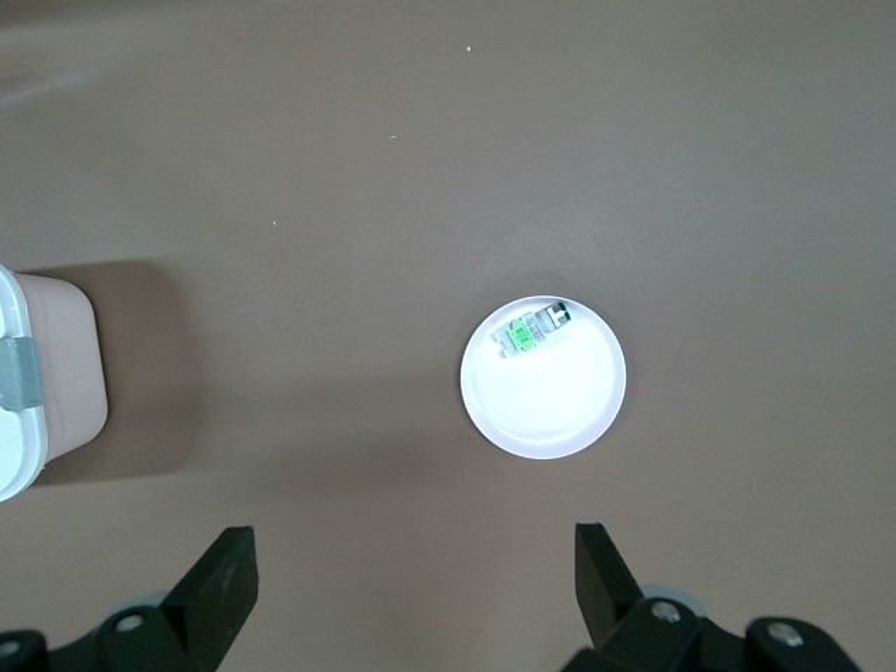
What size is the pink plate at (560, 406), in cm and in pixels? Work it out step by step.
True size: about 18.5 cm
Opposite edges: (485, 436), (601, 319)
Apparent size = sqrt((601 - 485)^2 + (436 - 319)^2) = 165 px
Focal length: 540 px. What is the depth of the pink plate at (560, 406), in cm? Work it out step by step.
Distance from the camera = focal length * true size / apparent size = 540 * 18.5 / 165 = 60.5 cm
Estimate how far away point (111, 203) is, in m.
0.628
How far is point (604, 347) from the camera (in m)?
0.611
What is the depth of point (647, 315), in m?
0.613
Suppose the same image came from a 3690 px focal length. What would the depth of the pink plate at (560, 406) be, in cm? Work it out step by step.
Distance from the camera = focal length * true size / apparent size = 3690 * 18.5 / 165 = 413.7 cm
